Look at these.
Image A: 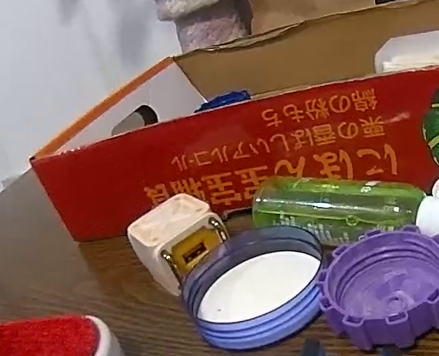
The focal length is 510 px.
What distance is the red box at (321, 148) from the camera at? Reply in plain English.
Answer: Looks like 25.3 centimeters.
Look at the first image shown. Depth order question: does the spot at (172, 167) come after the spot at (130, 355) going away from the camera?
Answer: Yes
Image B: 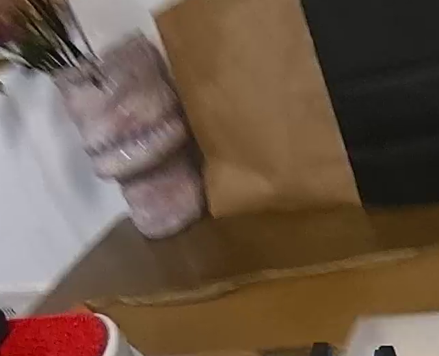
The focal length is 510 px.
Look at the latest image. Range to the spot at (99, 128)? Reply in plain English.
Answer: Close to 58.3 centimeters.
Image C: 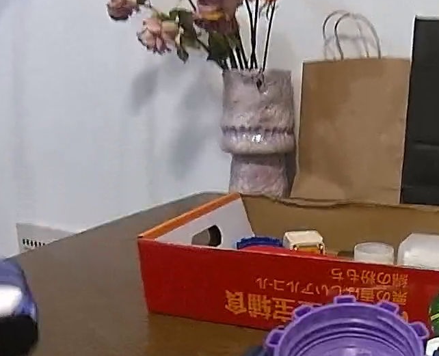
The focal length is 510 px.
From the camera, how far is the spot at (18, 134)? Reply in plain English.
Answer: The spot at (18, 134) sits about 145.7 centimeters away.
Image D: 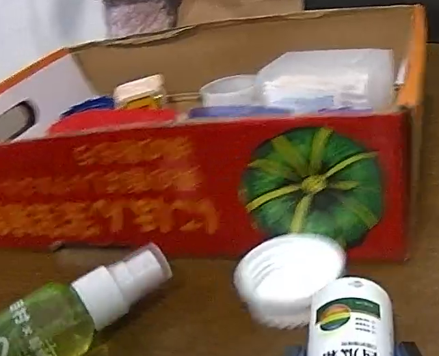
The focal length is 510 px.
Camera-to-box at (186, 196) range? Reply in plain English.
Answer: Approximately 22.0 centimeters.
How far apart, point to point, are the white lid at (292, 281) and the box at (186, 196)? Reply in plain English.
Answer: Best guess: 6.2 centimeters.
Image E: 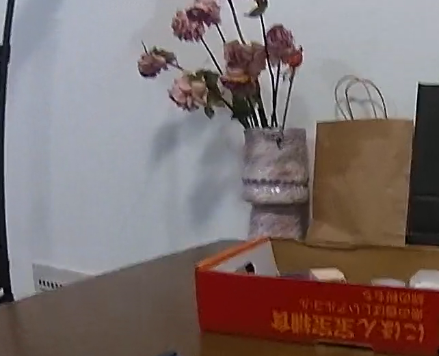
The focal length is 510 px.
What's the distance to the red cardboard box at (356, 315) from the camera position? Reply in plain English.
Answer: The red cardboard box at (356, 315) sits about 45.7 centimeters away.
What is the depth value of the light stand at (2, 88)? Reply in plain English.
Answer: I'd say 109.2 centimeters.
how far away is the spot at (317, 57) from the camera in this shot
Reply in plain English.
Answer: I'd say 102.4 centimeters.
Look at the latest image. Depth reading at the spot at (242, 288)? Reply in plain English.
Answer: 50.6 centimeters from the camera.
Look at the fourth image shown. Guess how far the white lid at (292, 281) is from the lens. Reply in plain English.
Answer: Its depth is about 18.4 centimeters.
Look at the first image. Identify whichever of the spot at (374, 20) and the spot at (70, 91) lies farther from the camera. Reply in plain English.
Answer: The spot at (70, 91).
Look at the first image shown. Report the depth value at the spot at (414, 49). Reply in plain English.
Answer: Looks like 36.6 centimeters.
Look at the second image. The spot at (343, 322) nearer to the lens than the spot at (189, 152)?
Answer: Yes
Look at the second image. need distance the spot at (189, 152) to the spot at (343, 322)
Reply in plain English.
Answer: Somewhere around 37.5 centimeters.
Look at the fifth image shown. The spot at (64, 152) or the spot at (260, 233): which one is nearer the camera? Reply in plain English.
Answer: It looks like the spot at (260, 233) is nearer.
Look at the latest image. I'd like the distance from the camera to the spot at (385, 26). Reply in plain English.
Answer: 94.2 centimeters from the camera.
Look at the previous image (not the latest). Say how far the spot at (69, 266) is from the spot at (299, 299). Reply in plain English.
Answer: approx 13.7 centimeters
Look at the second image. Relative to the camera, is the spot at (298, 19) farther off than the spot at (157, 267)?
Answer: No
